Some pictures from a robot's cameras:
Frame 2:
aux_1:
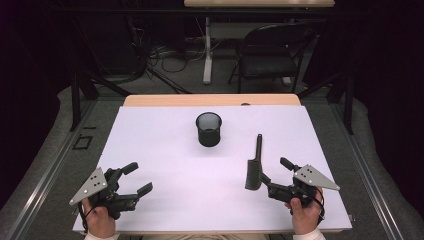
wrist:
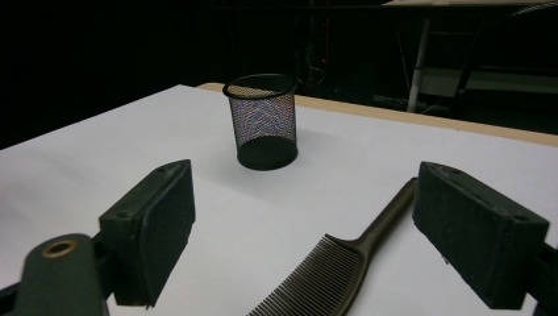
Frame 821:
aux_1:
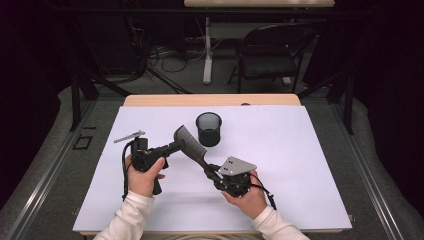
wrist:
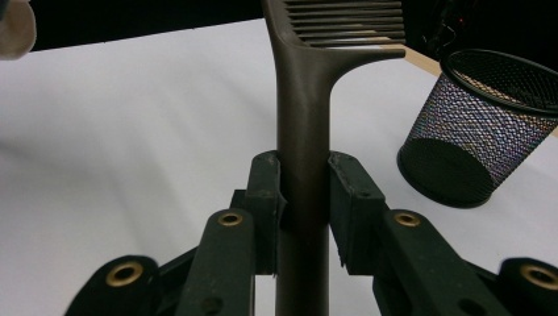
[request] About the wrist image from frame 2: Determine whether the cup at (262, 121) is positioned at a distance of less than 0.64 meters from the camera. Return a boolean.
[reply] true
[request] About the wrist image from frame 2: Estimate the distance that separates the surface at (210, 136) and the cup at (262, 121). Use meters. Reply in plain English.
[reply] The estimated distance from the cup at (262, 121) to the surface at (210, 136) is 0.154 meters.
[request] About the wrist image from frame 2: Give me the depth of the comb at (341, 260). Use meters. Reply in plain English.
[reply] The comb at (341, 260) sits 0.228 meters from the camera.
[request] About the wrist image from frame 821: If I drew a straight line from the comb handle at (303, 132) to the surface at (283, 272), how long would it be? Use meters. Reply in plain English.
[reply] The segment joining the comb handle at (303, 132) and the surface at (283, 272) has a length of 0.041 meters.
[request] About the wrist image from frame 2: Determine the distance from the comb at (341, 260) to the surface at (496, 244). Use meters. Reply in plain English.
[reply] The Euclidean distance from the comb at (341, 260) to the surface at (496, 244) measures 0.171 meters.
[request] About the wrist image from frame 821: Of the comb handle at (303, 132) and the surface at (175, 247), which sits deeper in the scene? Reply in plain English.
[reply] For the comb handle at (303, 132) versus the surface at (175, 247), the deeper object is the surface at (175, 247).
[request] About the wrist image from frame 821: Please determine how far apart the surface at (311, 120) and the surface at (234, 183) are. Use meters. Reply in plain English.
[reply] The straight-line distance between the surface at (311, 120) and the surface at (234, 183) is 0.159 meters.
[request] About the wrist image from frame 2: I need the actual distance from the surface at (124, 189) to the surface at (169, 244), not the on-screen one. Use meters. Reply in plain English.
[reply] The surface at (169, 244) lies at a distance from the surface at (124, 189) of about 0.315 meters.
